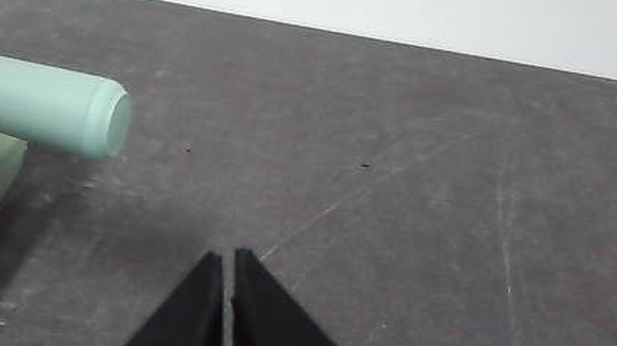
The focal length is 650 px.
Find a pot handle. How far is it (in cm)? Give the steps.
Location: (76, 112)
Edges: (8, 132), (23, 61)
Apparent size = sqrt((23 - 8)**2 + (132 - 61)**2) = 73 px
Actual size ~ 2.8 cm
Distance from the camera = focal length * actual size / apparent size = 650 * 2.8 / 73 = 24.9 cm
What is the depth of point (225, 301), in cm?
30.9
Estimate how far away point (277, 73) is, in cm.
59.5
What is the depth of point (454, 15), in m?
0.705
